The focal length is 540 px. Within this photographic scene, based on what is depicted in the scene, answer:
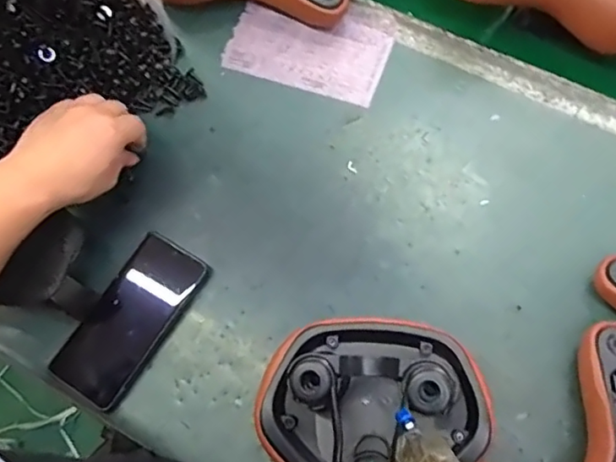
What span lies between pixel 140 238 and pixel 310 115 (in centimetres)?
22.3

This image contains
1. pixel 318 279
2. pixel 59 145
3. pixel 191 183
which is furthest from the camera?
pixel 191 183

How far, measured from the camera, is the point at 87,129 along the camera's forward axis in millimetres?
499

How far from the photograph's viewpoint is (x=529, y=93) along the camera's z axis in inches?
23.26

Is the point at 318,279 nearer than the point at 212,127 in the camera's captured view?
Yes

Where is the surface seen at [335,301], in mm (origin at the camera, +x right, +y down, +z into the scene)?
(27, 68, 528)

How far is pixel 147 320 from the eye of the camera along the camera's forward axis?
535 mm

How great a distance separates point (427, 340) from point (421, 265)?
0.103m

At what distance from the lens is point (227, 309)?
539 mm

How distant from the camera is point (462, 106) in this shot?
59.5cm

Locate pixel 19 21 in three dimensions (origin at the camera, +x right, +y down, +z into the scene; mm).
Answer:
(-296, -216, 590)

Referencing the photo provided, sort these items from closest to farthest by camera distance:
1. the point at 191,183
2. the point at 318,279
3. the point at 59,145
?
the point at 59,145
the point at 318,279
the point at 191,183

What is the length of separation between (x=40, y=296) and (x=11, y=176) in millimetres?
105

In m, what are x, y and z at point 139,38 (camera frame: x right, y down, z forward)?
(-0.186, -0.213, 0.621)

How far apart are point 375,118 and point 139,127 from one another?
246 millimetres

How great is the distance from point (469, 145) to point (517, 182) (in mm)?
65

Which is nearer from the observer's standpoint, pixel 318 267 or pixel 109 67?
pixel 318 267

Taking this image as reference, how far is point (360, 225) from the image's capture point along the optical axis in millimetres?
554

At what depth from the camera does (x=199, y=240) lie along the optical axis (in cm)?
57.0

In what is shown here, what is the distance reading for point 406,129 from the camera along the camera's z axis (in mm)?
587

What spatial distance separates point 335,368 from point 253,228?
204 mm

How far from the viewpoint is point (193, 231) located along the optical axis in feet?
1.880
